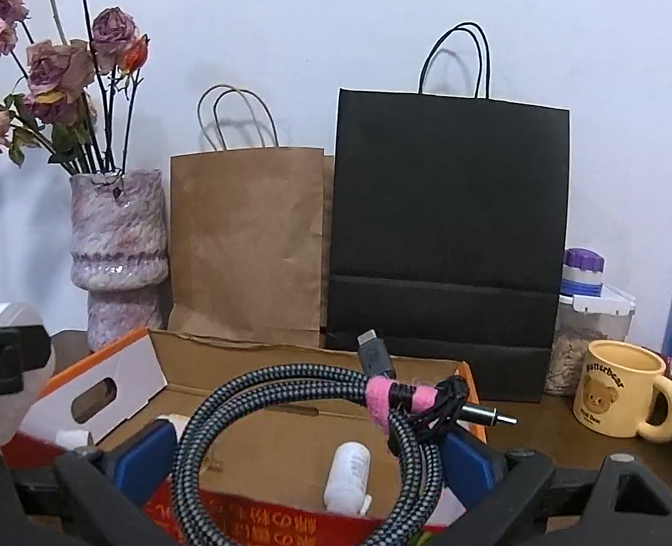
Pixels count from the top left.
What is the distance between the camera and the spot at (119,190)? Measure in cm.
49.9 cm.
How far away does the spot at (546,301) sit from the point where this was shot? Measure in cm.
46.7 cm.
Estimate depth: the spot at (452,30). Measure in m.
0.518 m.
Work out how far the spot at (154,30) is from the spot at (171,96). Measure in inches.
4.5 in.
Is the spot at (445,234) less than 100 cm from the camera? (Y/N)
Y.
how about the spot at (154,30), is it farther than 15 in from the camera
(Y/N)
Y.
